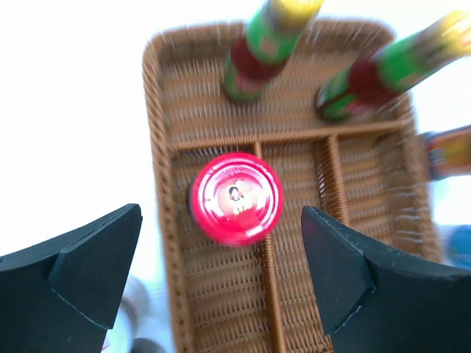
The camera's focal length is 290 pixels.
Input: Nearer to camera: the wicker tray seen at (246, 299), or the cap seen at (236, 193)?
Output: cap
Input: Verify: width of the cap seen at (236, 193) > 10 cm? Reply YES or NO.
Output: NO
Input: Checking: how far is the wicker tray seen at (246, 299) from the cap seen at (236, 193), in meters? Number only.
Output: 0.185
